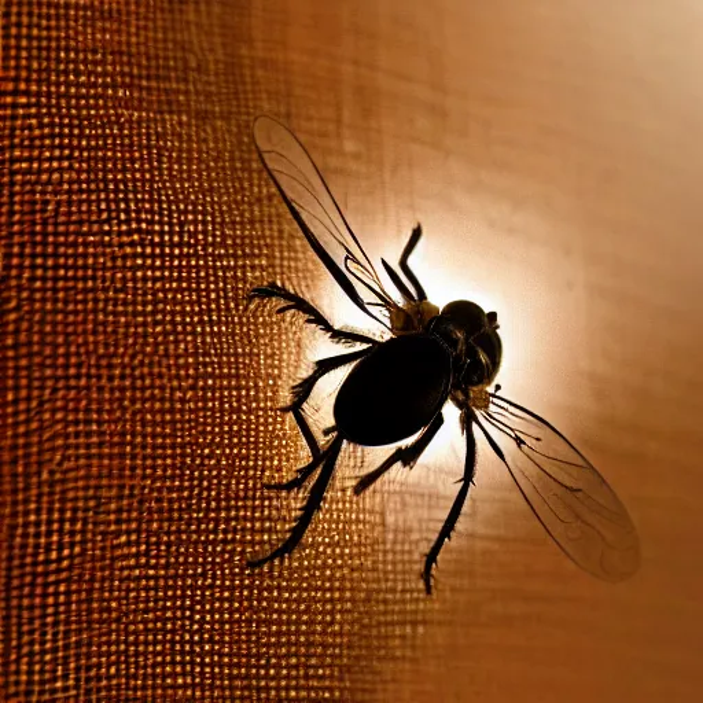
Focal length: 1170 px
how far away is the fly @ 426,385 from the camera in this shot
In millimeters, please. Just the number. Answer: 28
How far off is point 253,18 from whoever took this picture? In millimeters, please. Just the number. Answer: 30
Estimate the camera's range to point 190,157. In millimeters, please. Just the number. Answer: 29
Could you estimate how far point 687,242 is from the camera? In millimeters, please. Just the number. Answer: 35
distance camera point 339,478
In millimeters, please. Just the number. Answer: 29
